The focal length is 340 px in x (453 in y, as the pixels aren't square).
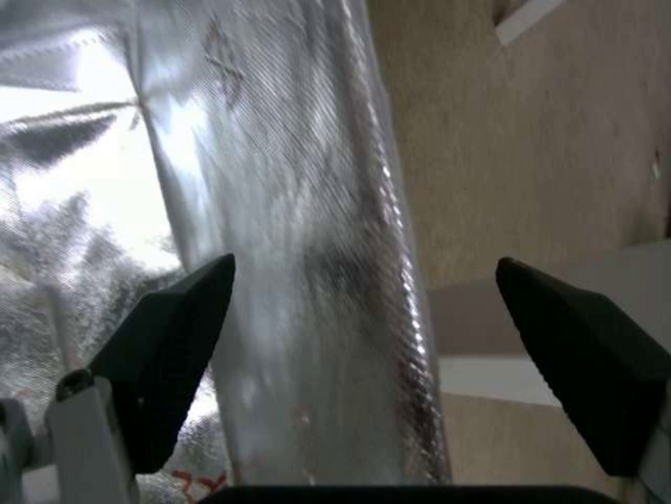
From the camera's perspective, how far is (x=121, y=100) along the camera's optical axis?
284 millimetres

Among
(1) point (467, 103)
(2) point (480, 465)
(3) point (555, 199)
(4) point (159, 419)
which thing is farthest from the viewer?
(3) point (555, 199)

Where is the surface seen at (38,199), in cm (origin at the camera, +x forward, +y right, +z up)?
(25.4, -22.7, 3.1)

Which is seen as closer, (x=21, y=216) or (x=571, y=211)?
(x=21, y=216)

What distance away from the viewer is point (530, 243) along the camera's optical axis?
0.554m

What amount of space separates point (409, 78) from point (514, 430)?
0.395 meters

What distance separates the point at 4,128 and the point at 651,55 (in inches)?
53.14

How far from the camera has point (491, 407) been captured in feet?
1.484

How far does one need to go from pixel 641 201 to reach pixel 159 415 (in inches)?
41.52

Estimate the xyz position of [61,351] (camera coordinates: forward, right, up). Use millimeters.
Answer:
(251, -207, -55)

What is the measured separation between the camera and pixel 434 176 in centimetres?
46.3

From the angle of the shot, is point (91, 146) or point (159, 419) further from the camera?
point (91, 146)

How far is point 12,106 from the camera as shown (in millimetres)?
252

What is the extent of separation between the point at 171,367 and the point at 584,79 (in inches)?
36.02

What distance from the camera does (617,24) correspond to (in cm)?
83.5

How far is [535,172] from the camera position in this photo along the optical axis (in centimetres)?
58.6

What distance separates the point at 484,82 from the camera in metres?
0.545

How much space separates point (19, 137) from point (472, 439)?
1.675 ft

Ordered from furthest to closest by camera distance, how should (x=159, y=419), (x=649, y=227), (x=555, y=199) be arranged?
(x=649, y=227) > (x=555, y=199) > (x=159, y=419)

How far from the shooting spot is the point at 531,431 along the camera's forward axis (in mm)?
485

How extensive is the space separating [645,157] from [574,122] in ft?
1.094

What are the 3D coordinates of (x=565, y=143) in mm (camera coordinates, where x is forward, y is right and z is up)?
(648, 443, 159)

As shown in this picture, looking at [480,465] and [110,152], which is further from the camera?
[480,465]
